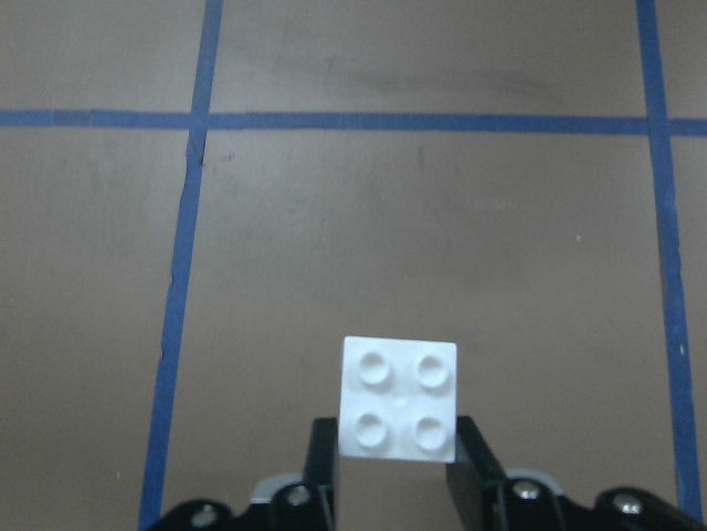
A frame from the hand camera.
camera-to-spot at x=549, y=30 distance: 27.7 centimeters.
camera-to-spot at x=673, y=243 distance: 24.7 centimeters.
camera-to-spot at x=235, y=92 distance: 28.2 centimeters.
